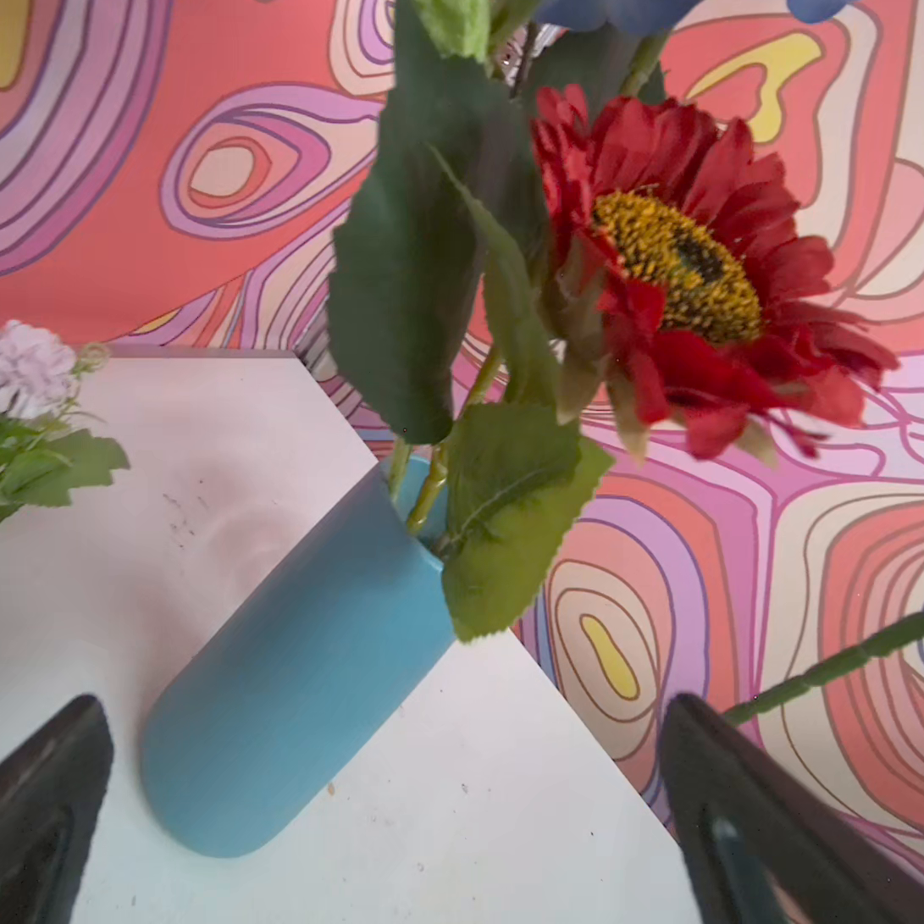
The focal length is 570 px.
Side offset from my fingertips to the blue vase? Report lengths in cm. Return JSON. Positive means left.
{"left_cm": 2.0}
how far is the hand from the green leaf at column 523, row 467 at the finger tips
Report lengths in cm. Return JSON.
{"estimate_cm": 8.6}
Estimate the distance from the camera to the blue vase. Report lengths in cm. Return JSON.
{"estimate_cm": 23.9}
